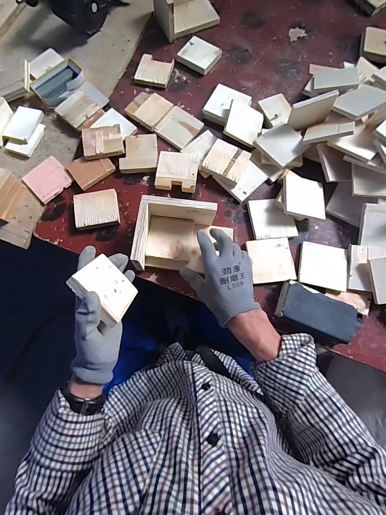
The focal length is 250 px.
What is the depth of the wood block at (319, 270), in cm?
51.6
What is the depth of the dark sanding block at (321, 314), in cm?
48.7
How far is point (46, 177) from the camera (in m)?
0.577
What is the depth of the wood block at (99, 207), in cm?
55.1
